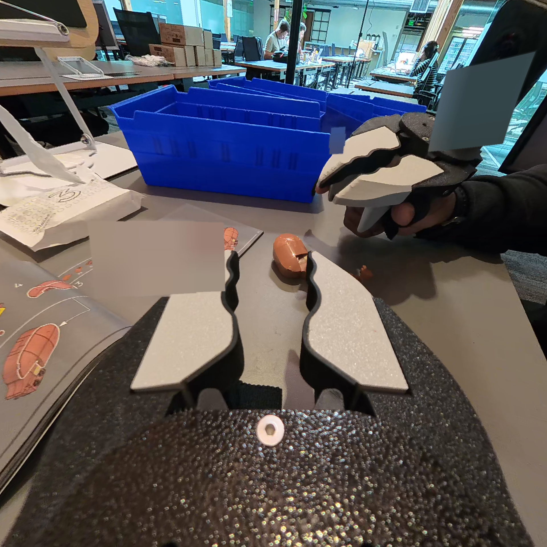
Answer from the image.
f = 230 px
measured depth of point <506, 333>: 9 in
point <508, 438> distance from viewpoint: 6 in
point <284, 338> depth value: 8 in
